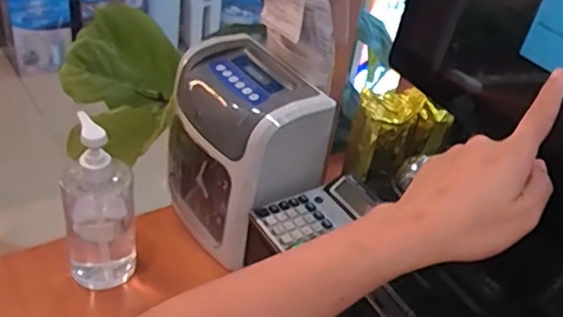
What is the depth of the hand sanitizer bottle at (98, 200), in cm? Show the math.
Opposite edges: (83, 111), (91, 290)
True span ≈ 18.9 cm
Span in pixels = √((91 − 83)² + (290 − 111)²) = 179 px
Focal length ≈ 580 px
Distance from the camera = focal length × true span ÷ span in pixels = 580 × 18.9 ÷ 179 = 61.2 cm
